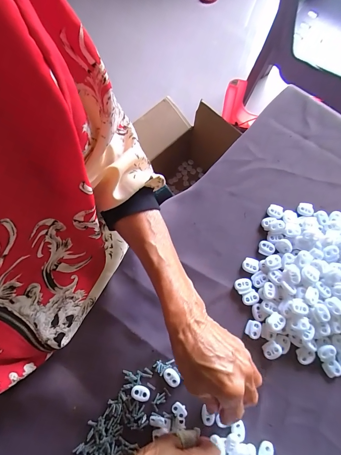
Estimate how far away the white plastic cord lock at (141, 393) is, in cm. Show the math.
Endpoints: (130, 393), (150, 393)
Real size: about 2.4 cm
Apparent size = 150 - 130 = 20 px
Focal length: about 260 px
Depth = focal length * real size / apparent size = 260 * 2.4 / 20 = 31.2 cm
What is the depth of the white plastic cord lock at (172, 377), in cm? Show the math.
Endpoints: (165, 369), (178, 385)
Real size: about 2.6 cm
Apparent size = sqrt((178 - 165)^2 + (385 - 369)^2) = 21 px
Depth = focal length * real size / apparent size = 260 * 2.6 / 21 = 32.2 cm
